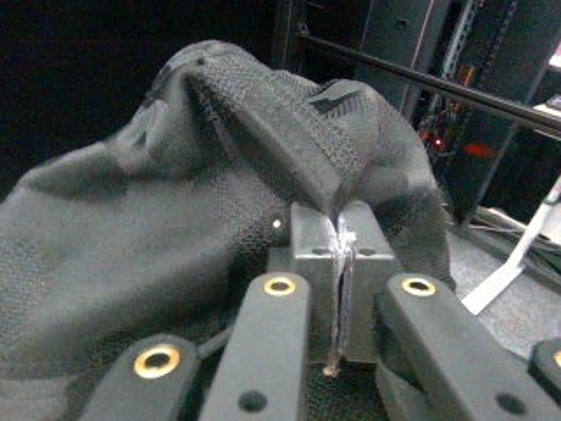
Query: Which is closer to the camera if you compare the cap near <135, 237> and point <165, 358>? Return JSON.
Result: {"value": "point <165, 358>"}
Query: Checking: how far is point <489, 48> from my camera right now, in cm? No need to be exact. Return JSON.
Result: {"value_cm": 176}
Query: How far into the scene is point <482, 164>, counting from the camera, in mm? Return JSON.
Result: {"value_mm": 1559}
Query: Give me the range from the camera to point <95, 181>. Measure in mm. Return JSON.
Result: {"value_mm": 117}
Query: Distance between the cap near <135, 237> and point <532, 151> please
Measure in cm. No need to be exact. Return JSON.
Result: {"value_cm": 212}
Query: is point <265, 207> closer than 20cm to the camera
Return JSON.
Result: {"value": true}
